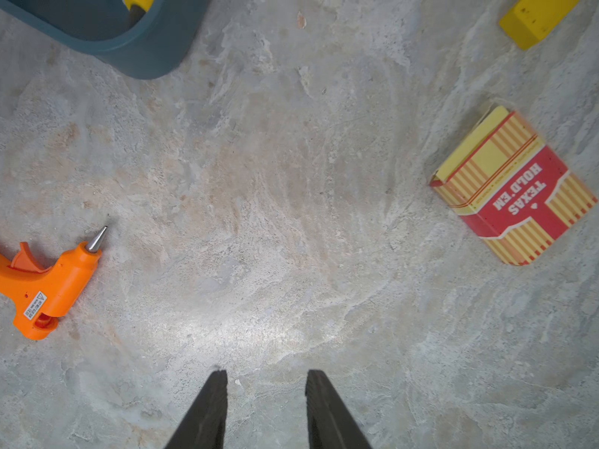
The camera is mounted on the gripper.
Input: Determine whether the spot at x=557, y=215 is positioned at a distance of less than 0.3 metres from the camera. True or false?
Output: True
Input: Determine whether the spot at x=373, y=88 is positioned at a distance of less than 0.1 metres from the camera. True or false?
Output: False
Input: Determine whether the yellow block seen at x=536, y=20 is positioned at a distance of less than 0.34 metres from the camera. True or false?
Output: True
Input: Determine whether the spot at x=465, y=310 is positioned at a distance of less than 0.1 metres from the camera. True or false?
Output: False
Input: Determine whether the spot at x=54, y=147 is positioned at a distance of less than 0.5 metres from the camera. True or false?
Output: True
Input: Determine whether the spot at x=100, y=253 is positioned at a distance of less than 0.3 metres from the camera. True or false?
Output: True
